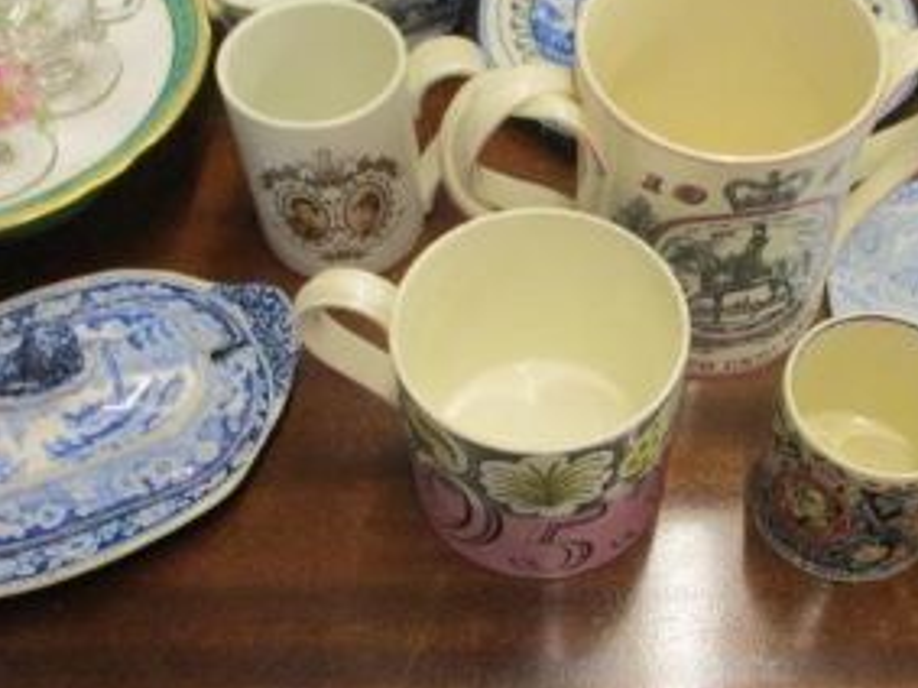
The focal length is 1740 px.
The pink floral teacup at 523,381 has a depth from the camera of 25.1 inches.
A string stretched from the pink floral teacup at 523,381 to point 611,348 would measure 1.4 inches.
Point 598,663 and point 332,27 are 10.2 inches apart.
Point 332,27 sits 26.0 inches from the camera.
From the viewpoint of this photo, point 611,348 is 24.8 inches away.
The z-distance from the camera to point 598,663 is 23.1 inches.
